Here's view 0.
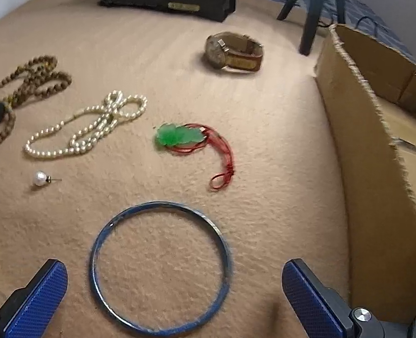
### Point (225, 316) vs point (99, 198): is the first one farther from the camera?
no

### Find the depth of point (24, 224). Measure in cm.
11.7 cm

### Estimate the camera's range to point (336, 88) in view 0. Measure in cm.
17.3 cm

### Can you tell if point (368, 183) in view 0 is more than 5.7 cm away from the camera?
yes

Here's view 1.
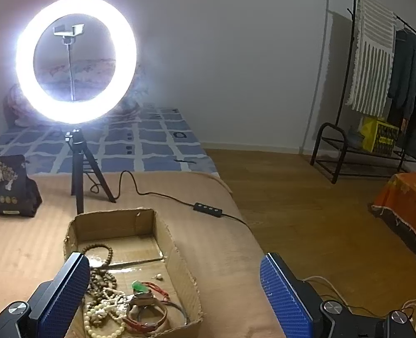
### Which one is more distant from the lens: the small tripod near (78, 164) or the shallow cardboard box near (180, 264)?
the small tripod

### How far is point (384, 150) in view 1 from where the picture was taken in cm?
180.6 cm

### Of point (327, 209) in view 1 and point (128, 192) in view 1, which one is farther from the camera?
point (327, 209) in view 1

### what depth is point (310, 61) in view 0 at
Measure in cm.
27.4 cm

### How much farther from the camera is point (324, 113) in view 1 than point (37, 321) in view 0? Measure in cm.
200.5 cm

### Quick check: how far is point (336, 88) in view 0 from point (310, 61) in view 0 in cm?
12.5 cm

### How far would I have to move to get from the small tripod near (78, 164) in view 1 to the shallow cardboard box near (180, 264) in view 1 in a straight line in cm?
30.4 cm

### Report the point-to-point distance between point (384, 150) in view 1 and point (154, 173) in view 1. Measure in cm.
199.6 cm

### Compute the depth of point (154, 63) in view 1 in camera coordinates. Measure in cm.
158.3 cm

